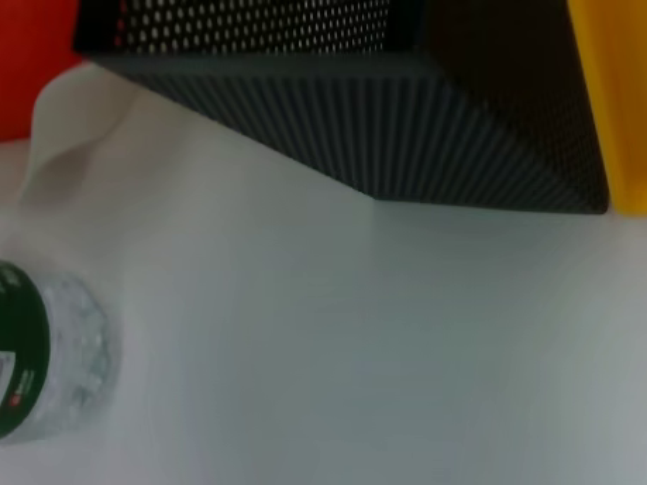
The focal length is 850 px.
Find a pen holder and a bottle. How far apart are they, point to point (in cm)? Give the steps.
Pen holder: at (416, 113), depth ≈ 15.1 cm
Bottle: at (34, 354), depth ≈ 25.4 cm
Difference in the image plane ≈ 12.5 cm
Depth difference = 25.4 − 15.1 = 10.3 cm
Total distance = √(difference in the image plane² + depth difference²) = √(12.5² + 10.3²) = 16.2 cm
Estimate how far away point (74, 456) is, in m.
0.29
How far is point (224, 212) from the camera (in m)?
0.27
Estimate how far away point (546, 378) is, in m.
0.22
